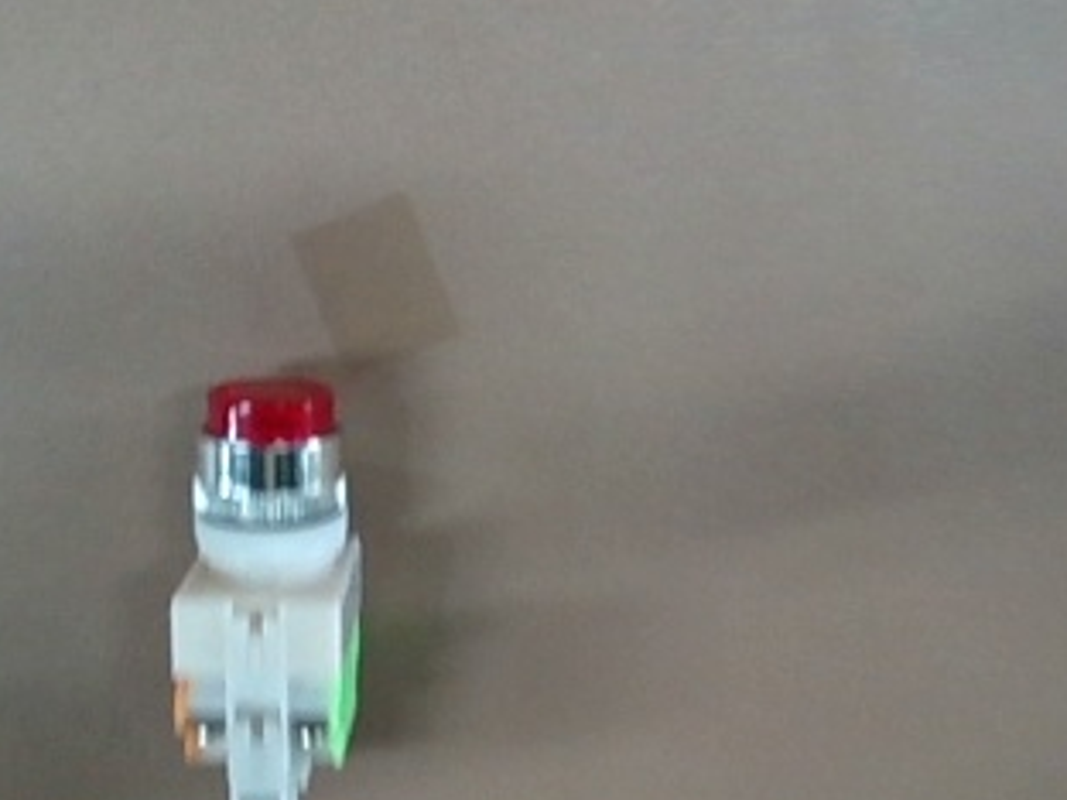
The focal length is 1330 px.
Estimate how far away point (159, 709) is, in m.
0.276
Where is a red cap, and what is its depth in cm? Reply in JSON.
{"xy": [251, 411], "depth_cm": 23.8}
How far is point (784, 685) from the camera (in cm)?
27.5
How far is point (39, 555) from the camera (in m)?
0.268
